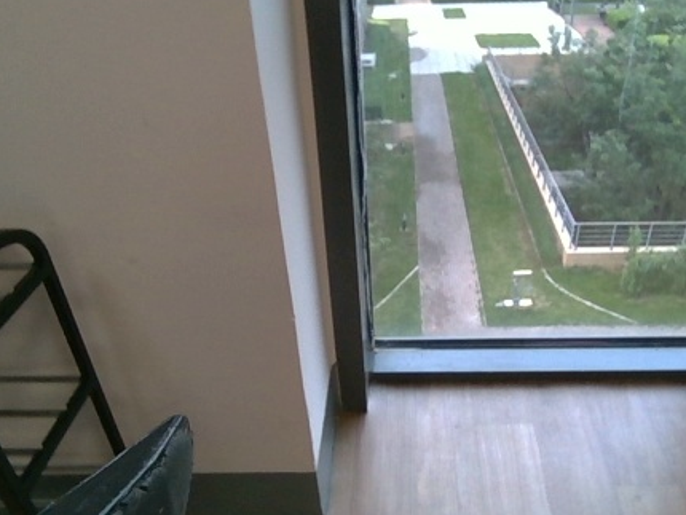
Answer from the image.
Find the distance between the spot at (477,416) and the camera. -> 110.2 centimeters or so.
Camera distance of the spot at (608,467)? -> The camera is 98.6 centimeters from the spot at (608,467).
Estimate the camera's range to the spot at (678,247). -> Somewhere near 102.2 centimeters.
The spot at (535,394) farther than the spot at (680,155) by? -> Approximately 19.6 centimeters.
